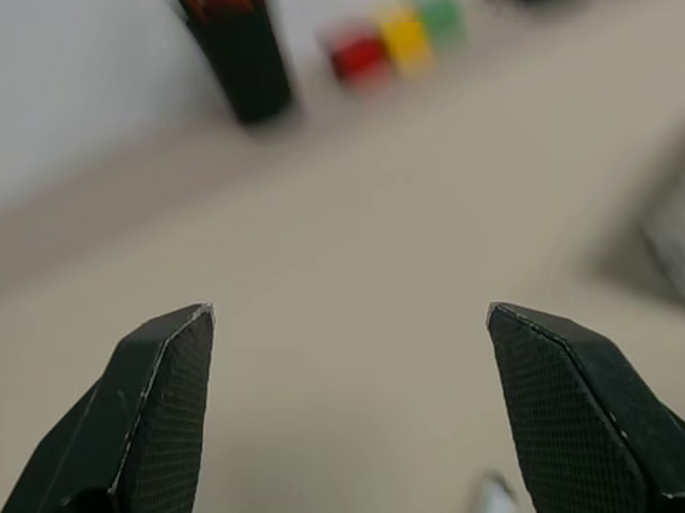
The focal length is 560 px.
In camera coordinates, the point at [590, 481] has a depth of 0.069 m.
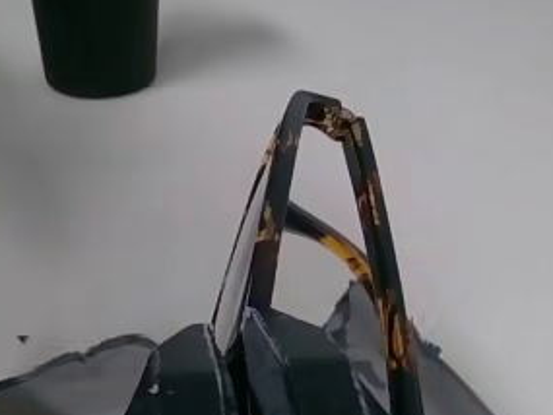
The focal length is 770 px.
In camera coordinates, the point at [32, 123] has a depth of 0.361 m.
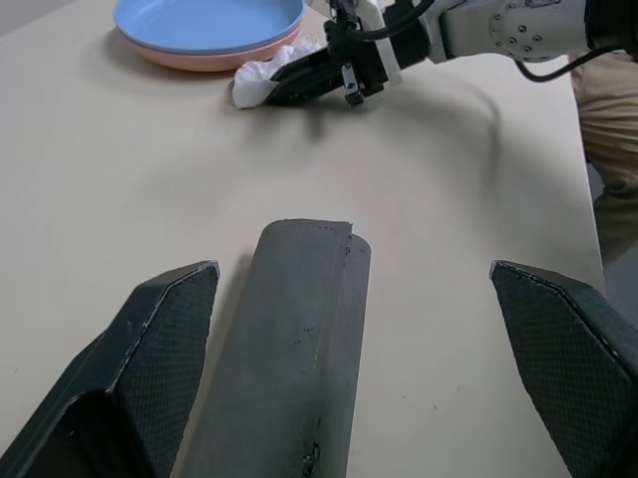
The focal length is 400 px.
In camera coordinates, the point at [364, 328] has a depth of 0.215 m.
